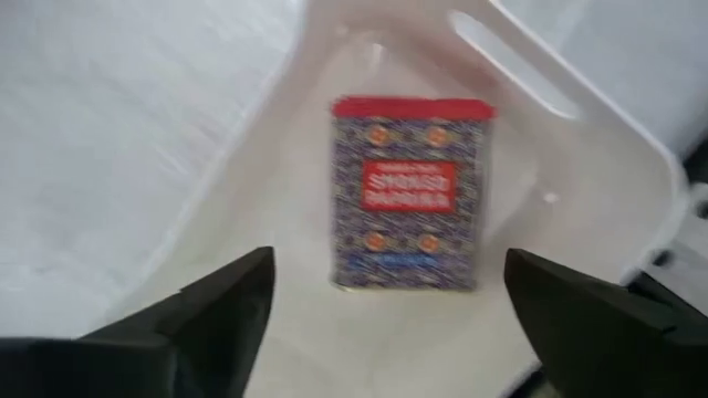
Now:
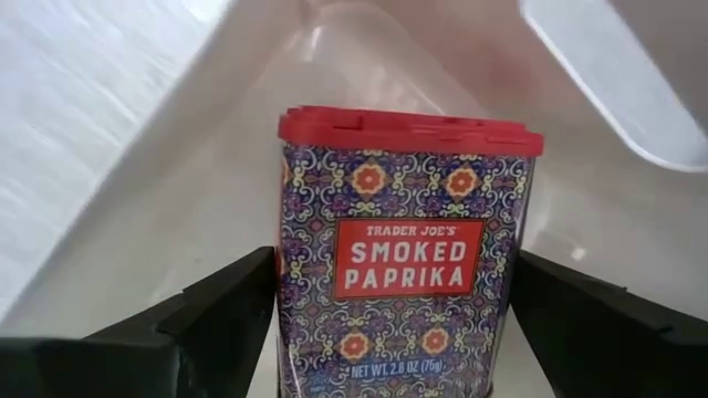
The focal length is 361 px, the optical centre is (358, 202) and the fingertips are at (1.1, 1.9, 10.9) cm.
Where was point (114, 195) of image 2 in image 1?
[239, 159]
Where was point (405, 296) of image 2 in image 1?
[406, 211]
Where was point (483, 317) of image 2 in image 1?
[461, 229]
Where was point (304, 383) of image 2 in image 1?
[344, 262]
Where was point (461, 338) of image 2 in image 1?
[446, 243]
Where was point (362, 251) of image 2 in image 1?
[378, 180]
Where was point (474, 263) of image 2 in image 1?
[452, 191]
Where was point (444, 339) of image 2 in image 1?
[433, 242]
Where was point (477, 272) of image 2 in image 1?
[454, 197]
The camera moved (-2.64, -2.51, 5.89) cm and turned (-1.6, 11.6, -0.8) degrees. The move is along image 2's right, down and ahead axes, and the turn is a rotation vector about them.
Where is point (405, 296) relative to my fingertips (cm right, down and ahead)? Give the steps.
In image 1: (406, 211)
Lens distortion: small
Without the rotation = (406, 211) rotated by (1.6, -11.6, 0.8) degrees = (333, 201)
Disparity in y = 201 - 296 = -95 px
Pixels from centre = 201 - 202 = -1 px
Depth = (focal length * move down - pixels from centre * move ahead) / disparity = (361 * (-2.51) - (-1) * 5.89) / (-95) = (-906.11 - (-5.89)) / (-95) = -900.22 / (-95) = 9.5 cm
Right of the camera = (x - centre x) * depth / focal length = (405 - 358) * 9.5 / 361 = 1.2 cm
Down from the camera = (y - centre y) * depth / focal length = (296 - 202) * 9.5 / 361 = 2.5 cm
From the fingertips = (right, down, depth) - fingertips = (1.2, 2.5, 9.5) - (1.1, 1.9, 10.9) = (0.1, 0.6, -1.4) cm
Is that point where the fingertips would close? yes
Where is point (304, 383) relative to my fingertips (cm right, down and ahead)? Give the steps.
In image 1: (344, 262)
Lens distortion: small
Without the rotation = (344, 262) rotated by (1.6, -11.6, 0.8) degrees = (269, 253)
Disparity in y = 253 - 383 = -130 px
Pixels from centre = 253 - 202 = 51 px
Depth = (focal length * move down - pixels from centre * move ahead) / disparity = (361 * (-2.51) - 51 * 5.89) / (-130) = (-906.11 - 300.39) / (-130) = -1206.5 / (-130) = 9.3 cm
Right of the camera = (x - centre x) * depth / focal length = (304 - 358) * 9.3 / 361 = -1.4 cm
Down from the camera = (y - centre y) * depth / focal length = (383 - 202) * 9.3 / 361 = 4.7 cm
From the fingertips = (right, down, depth) - fingertips = (-1.4, 4.7, 9.3) - (1.1, 1.9, 10.9) = (-2.5, 2.8, -1.6) cm
Is that point where the fingertips would close? no
